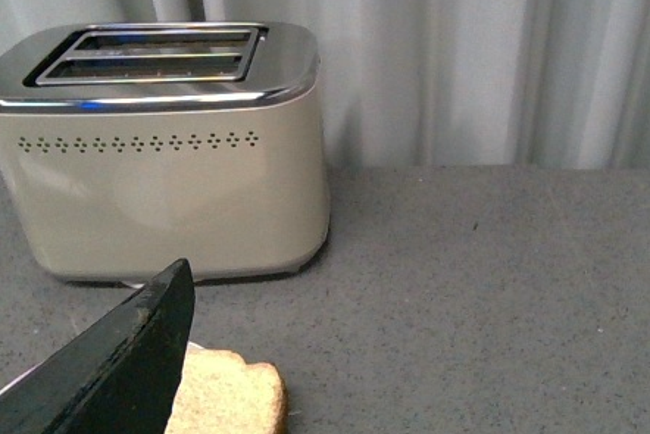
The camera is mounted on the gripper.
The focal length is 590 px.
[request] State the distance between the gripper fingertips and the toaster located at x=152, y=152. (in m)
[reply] approx. 0.36m
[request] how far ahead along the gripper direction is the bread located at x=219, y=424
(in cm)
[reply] approx. 14cm
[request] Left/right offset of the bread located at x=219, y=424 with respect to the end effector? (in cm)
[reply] left: 10cm
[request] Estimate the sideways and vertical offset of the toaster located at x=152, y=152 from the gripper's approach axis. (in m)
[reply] left: 0.17m and down: 0.14m
